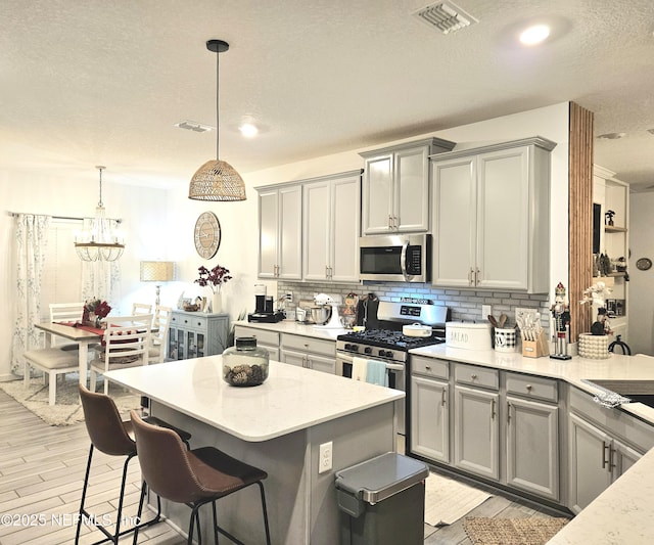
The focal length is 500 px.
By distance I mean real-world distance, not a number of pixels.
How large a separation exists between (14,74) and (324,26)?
2.09 metres

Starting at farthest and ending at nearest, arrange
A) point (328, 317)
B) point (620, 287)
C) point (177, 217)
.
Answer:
point (177, 217) → point (620, 287) → point (328, 317)

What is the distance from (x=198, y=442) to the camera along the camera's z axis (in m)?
2.78

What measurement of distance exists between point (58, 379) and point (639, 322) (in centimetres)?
804

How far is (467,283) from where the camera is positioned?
3.80 metres

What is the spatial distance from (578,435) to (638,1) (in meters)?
2.22

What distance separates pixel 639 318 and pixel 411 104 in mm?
5742

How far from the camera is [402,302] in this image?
460 cm

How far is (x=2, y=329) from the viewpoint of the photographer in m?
6.40

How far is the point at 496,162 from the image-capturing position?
143 inches

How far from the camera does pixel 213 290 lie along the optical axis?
675 cm

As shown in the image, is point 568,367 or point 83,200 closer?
point 568,367

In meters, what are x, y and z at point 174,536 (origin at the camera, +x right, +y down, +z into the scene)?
(-0.86, 1.48, 2.84)

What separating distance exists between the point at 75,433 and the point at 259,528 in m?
2.90

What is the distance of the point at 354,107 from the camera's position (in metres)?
3.81

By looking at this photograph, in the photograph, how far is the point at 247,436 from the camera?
191 cm

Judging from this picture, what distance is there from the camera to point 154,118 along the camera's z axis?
413 cm

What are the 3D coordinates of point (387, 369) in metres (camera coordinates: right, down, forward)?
(0.46, 0.74, 3.85)

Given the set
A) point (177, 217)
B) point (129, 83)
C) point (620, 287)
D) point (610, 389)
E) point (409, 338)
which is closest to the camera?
point (610, 389)

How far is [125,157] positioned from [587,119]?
15.3 feet

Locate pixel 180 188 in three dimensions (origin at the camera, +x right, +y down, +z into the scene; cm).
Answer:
(-222, -127, 766)

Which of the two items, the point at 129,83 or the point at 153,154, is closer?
the point at 129,83

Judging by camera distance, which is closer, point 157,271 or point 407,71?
point 407,71
